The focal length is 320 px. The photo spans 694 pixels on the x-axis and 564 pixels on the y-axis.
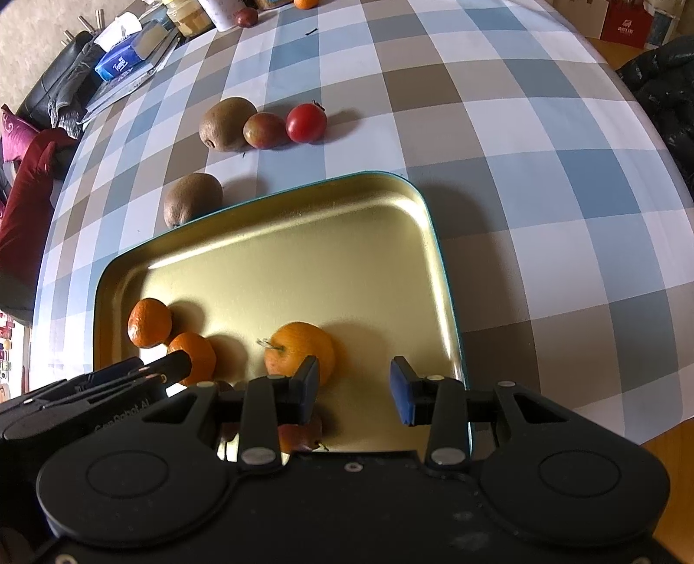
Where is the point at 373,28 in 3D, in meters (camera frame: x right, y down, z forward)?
(0.024, -0.315, 0.306)

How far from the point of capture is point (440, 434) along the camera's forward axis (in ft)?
0.212

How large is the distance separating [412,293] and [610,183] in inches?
7.70

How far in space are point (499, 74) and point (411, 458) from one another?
0.335 m

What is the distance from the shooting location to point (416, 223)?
8.71 inches

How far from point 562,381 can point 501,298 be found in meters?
0.071

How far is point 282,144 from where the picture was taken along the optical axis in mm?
268

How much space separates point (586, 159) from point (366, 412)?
0.266 m

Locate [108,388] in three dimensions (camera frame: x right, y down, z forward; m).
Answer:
(-0.120, 0.051, 0.118)

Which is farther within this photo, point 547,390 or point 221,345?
point 221,345

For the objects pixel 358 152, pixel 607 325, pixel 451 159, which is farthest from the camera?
pixel 358 152

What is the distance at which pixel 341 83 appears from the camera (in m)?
0.285

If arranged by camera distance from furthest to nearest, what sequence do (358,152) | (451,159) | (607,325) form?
(358,152) → (451,159) → (607,325)

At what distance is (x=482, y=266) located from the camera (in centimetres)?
20.7

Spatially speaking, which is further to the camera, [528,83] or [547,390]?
[528,83]

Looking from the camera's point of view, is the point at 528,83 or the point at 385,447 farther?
the point at 528,83

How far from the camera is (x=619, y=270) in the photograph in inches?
7.04

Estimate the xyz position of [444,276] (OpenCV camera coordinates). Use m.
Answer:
(0.050, -0.005, 0.176)

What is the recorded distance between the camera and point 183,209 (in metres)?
0.232

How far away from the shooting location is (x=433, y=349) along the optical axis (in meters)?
0.200

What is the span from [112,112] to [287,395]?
0.685 meters

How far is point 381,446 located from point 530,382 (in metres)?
0.105

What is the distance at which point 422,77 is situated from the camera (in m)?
0.264
